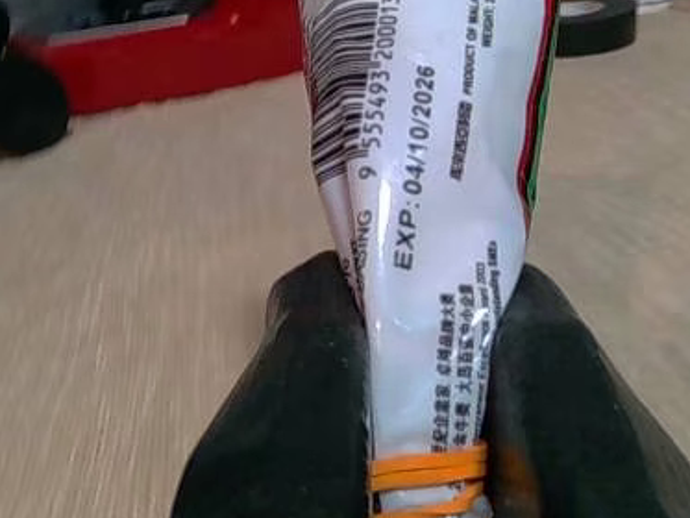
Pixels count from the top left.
[request] Is the camera closer to the white plastic packet at pixel (430, 150) than to the point at (26, 363)?
A) Yes
B) No
[reply] A) Yes
[request] Is the camera closer to the point at (372, 289) than to the point at (626, 308)?
A) No
B) Yes
[reply] B) Yes
[request] Is the camera closer to the point at (526, 108) than to the point at (6, 468)?
A) Yes
B) No
[reply] A) Yes
[request] Is the camera closer to the point at (272, 320) than to the point at (89, 361)?
A) Yes
B) No
[reply] A) Yes
